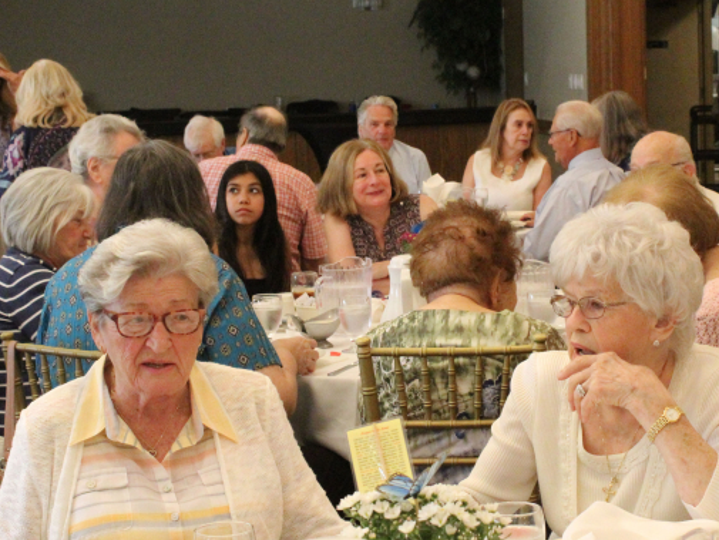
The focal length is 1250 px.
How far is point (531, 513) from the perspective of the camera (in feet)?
5.53

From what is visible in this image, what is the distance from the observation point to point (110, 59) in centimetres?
1513

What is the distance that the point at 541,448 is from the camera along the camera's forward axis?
222cm

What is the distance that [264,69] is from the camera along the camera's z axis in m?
15.2

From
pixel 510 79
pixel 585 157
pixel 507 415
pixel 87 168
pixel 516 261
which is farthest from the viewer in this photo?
pixel 510 79

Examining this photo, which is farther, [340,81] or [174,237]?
[340,81]

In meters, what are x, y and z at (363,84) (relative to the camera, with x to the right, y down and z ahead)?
(0.05, -2.27, 15.25)

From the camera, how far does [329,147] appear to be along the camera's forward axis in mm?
11614

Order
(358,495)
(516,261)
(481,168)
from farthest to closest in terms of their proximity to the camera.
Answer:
(481,168), (516,261), (358,495)

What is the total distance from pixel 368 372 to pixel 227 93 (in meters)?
12.8

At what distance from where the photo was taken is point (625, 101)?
21.7 ft

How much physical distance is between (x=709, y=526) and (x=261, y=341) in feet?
4.73

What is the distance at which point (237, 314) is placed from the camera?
9.67ft

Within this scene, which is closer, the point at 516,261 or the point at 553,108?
the point at 516,261

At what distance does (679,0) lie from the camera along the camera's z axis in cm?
1455

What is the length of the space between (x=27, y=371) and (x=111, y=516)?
88 cm

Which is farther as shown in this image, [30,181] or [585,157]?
[585,157]

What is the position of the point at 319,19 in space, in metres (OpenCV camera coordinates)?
(-0.49, -3.05, 15.16)

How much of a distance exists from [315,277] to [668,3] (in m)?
11.5

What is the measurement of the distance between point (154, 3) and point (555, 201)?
1027cm

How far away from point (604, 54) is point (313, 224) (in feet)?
16.8

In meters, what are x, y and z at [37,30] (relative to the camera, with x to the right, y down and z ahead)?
(-3.85, -2.87, 14.99)

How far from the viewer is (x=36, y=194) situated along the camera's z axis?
3.54 meters
